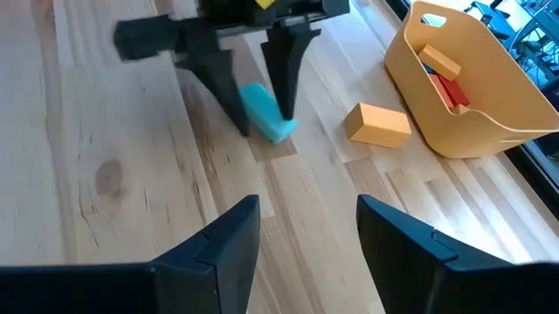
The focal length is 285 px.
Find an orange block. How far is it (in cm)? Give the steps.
Position in the image: (377, 124)
Edges: (346, 119), (411, 132)
Apparent span = √((411 − 346)² + (132 − 119)²) = 66 px
Actual span ≈ 6.9 cm
Distance = focal length × actual span / apparent span = 285 × 6.9 / 66 = 29.8 cm
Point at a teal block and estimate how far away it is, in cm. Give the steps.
Position in the image: (264, 111)
Edges: (241, 87), (287, 136)
Apparent span = √((287 − 241)² + (136 − 87)²) = 67 px
Actual span ≈ 6.3 cm
Distance = focal length × actual span / apparent span = 285 × 6.3 / 67 = 26.8 cm
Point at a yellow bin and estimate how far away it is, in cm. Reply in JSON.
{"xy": [472, 97], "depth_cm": 40.3}
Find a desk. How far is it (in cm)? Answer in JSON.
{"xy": [105, 176], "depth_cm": 19.8}
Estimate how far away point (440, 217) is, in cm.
29.1
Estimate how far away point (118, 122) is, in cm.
22.1
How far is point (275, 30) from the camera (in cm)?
23.5
